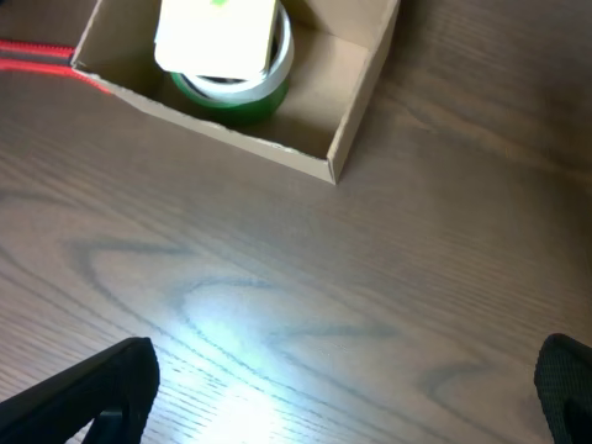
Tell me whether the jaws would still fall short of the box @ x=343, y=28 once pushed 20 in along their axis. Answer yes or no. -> no
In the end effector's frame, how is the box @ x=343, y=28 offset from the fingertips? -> 0.1 in left; 3.1 in up; 12.4 in forward
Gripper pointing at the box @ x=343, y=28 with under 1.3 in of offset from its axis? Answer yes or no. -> no
